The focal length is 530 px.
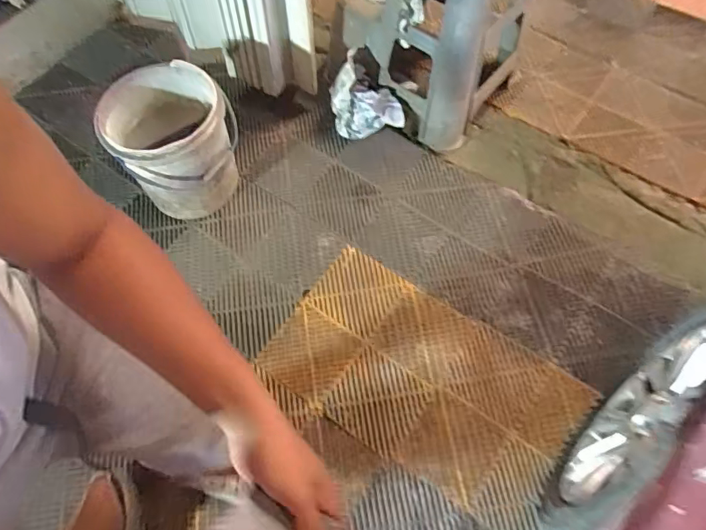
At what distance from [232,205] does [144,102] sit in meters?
0.345

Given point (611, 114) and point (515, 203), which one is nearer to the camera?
point (515, 203)

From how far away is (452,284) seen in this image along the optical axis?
1.371m

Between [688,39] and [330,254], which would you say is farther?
[688,39]

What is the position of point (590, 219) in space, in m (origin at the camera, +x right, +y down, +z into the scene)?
(0.649, -0.123, 1.456)

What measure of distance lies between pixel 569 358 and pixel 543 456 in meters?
0.243

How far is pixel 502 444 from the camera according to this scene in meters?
1.181

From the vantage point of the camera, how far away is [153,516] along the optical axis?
3.469ft

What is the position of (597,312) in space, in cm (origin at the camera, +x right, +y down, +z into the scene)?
(60.2, 11.6, 131.1)

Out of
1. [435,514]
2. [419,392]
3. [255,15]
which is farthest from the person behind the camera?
[255,15]

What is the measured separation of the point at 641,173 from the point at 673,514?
1.254 metres

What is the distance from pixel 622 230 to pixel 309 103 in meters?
0.964

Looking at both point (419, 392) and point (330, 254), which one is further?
point (330, 254)

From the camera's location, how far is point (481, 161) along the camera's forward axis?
1557 mm

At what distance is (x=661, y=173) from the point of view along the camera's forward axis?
1.552 metres

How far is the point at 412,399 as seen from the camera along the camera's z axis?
124.3cm

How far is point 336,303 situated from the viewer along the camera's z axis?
1347 millimetres

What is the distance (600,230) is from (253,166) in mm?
978

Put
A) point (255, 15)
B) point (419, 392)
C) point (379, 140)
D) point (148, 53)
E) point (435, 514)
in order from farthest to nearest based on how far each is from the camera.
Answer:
1. point (148, 53)
2. point (379, 140)
3. point (255, 15)
4. point (419, 392)
5. point (435, 514)

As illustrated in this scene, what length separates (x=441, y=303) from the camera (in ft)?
4.426

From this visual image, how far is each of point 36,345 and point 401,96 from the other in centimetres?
121.8

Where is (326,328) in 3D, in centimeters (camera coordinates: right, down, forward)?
(-6.6, 15.6, 131.6)

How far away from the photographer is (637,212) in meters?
1.479
